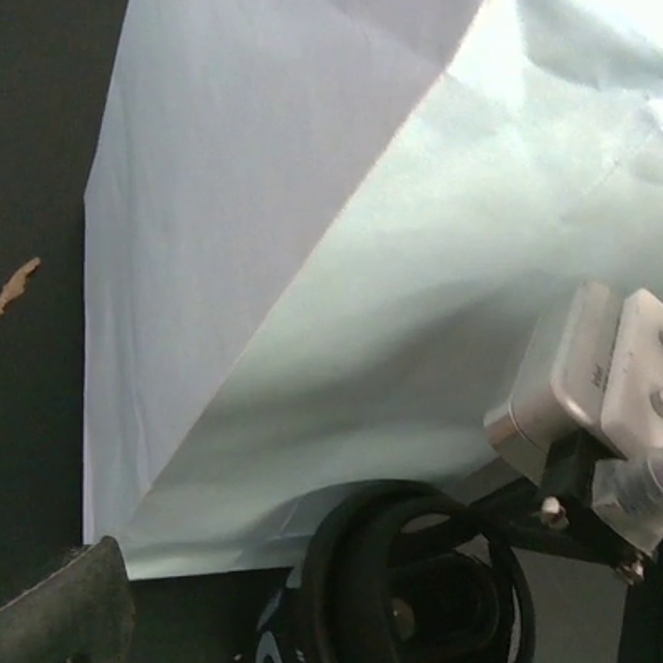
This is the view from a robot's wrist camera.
**Question:** Which side of centre would the small crumb at pixel (15, 288) appear on in a copy of this photo wrongly mirrored left-to-right twice, left or right?
Options: right | left
**Answer:** left

**Question:** Would at least one of these be false in the camera view: 'the small crumb at pixel (15, 288) is right of the gripper', 'the gripper is left of the small crumb at pixel (15, 288)'?
Options: no | yes
**Answer:** yes

